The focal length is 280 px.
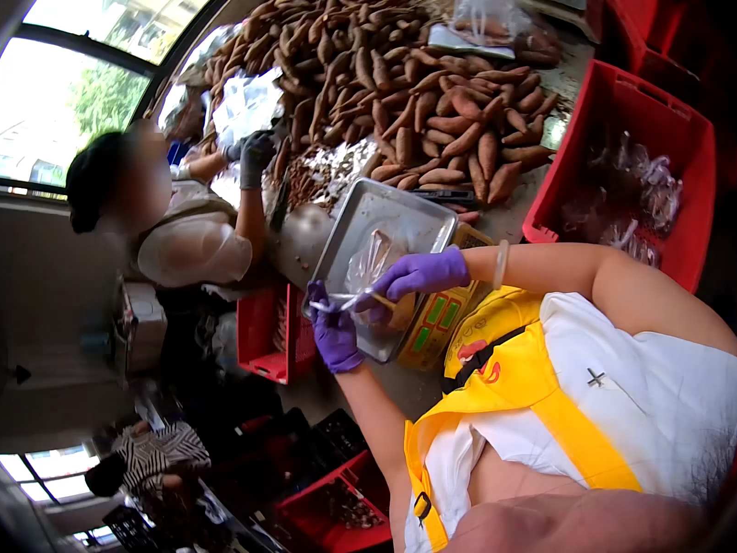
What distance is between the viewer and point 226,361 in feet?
5.711

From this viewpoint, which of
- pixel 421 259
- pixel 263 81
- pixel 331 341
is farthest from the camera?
pixel 263 81

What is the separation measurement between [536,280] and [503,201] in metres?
0.314

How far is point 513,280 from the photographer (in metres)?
0.345

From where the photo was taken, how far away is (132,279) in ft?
4.760

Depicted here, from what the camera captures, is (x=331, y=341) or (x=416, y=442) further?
(x=331, y=341)

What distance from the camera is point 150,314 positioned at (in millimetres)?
1427

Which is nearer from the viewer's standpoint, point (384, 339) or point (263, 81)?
point (384, 339)

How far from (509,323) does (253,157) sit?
669 millimetres

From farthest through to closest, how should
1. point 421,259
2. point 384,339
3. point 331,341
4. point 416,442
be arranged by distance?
point 384,339 → point 331,341 → point 421,259 → point 416,442

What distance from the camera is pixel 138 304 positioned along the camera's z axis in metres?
1.396

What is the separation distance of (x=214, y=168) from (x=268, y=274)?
1.115 metres

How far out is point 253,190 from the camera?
2.155ft

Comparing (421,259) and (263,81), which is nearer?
(421,259)

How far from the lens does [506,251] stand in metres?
0.343

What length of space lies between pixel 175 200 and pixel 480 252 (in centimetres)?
72.6

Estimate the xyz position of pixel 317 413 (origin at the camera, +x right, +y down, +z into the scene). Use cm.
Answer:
(-38.6, 103.7, 195.1)

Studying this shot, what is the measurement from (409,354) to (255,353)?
151.2cm

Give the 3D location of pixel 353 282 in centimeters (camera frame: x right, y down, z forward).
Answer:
(-2.6, 1.1, 48.9)

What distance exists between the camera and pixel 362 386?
0.459 meters

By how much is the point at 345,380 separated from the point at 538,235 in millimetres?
467

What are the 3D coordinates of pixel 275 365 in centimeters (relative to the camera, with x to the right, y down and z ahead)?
(-59.7, 57.6, 169.7)

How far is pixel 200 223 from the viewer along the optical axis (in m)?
0.578
